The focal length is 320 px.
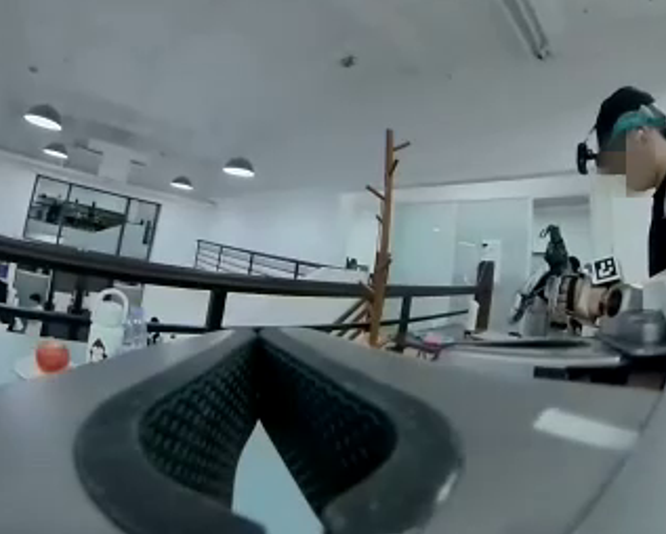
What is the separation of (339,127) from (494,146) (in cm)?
227.7

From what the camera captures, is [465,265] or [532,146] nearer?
[532,146]

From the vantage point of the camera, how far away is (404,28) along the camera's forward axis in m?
2.885

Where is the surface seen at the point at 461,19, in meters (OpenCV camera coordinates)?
(1.493, -2.428, 2.655)

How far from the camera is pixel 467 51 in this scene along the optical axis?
317.8 centimetres

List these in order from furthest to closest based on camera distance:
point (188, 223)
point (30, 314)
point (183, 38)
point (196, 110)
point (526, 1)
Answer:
point (188, 223)
point (196, 110)
point (183, 38)
point (526, 1)
point (30, 314)

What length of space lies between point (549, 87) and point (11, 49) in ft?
23.414

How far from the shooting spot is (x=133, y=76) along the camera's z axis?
3590 millimetres

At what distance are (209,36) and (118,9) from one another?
46.26 inches

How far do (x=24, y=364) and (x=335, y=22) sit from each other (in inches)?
149.11

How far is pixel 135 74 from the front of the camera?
11.689ft

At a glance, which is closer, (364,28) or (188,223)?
(364,28)

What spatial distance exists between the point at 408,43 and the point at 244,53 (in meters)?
2.099

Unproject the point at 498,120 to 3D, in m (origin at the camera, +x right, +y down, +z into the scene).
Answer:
(2.061, -1.604, 3.452)

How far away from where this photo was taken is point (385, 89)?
4.126 metres

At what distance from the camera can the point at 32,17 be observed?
75.27 inches

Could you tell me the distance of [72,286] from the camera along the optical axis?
6.353 m

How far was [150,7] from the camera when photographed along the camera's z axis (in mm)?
2334

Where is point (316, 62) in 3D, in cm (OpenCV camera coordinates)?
(-12.3, -264.9, 359.4)

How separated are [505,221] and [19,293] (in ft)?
33.605

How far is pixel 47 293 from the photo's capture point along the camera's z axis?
601.1 cm

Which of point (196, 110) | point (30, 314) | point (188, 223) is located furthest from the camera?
point (188, 223)
